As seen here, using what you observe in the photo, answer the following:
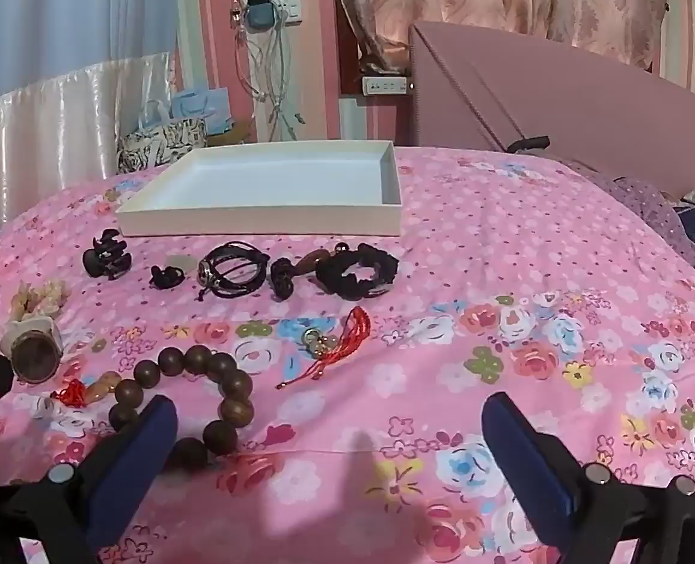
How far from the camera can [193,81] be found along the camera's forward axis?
1.046 meters

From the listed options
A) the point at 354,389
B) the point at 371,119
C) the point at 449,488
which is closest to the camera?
the point at 449,488

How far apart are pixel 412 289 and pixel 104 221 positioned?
1.319 ft

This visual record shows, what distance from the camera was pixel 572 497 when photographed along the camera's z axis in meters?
0.058

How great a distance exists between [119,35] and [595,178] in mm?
1292

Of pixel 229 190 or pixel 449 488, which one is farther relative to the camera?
pixel 229 190

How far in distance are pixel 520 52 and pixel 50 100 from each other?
1.308m

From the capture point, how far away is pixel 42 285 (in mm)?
300

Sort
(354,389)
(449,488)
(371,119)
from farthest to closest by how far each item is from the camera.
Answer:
(371,119) > (354,389) > (449,488)

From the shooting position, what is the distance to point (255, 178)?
0.503 metres

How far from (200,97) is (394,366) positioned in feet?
3.706

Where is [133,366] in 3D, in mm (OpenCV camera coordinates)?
(-151, 60, 228)

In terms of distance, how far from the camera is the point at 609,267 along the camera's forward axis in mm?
311

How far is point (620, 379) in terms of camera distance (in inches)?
7.97

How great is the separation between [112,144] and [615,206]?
94.7 centimetres

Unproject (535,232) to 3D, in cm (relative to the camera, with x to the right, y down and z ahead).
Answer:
(20.3, -5.3, 36.2)

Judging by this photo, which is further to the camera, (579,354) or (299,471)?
(579,354)

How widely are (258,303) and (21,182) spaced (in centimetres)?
61.1

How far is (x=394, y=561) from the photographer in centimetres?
13.1

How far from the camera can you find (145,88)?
0.976 metres

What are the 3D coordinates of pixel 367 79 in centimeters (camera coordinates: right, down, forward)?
(6.9, -64.3, 105.5)

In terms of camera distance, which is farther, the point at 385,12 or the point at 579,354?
the point at 385,12

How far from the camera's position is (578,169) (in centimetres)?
89.2
